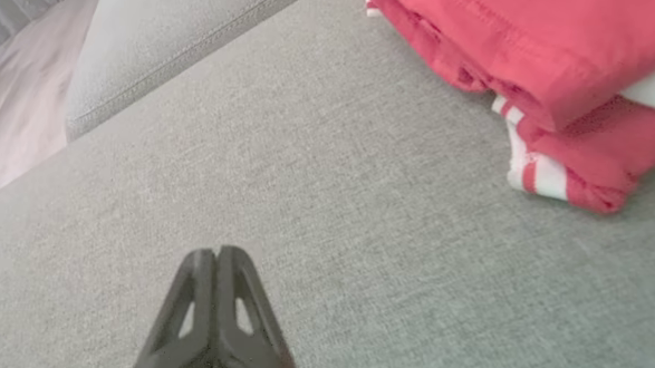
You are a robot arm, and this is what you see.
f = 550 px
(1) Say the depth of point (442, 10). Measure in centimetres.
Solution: 21.5 centimetres.
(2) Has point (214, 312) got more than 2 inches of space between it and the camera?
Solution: Yes.
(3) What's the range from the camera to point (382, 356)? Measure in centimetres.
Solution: 16.7 centimetres.
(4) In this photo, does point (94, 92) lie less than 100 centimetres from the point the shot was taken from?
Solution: Yes.
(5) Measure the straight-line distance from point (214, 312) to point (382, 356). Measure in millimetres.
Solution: 96 millimetres.
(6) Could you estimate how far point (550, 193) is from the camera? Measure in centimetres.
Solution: 17.9 centimetres.
